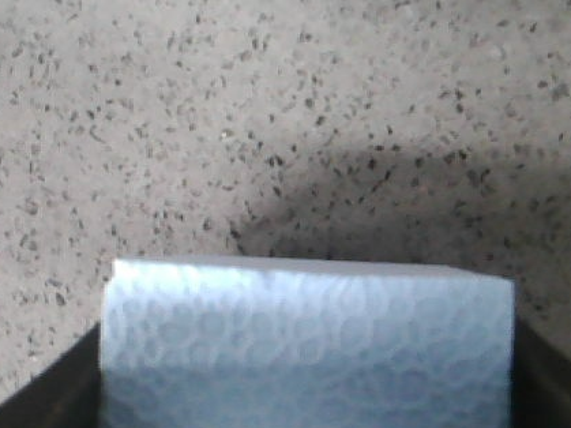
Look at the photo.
Input: What distance separates the spot at pixel [158, 6] from the spot at pixel [391, 21]? Give it in millimetres.
Output: 61 millimetres
Input: What distance separates the spot at pixel [267, 183] from the spot at pixel [503, 286]? Give it in millimetres.
Output: 82 millimetres
Input: What distance separates the spot at pixel [410, 344] from the spot at pixel [439, 166]? Give it in millimetres.
Output: 71 millimetres
Input: Please verify whether the lens is less than 380 millimetres from the spot at pixel [391, 21].
Output: yes
Input: Estimate the distance from the camera to the spot at pixel [439, 166]. Give it in millimetres.
Output: 159 millimetres
Input: please estimate depth for the spot at pixel [410, 344]
Give it in millimetres.
Output: 97 millimetres
Input: What's the range from the camera to the spot at pixel [267, 183]? Give it in millimetres.
Output: 168 millimetres
Input: In this image, which is closer: the spot at pixel [158, 6] or the spot at pixel [311, 300]?
Output: the spot at pixel [311, 300]
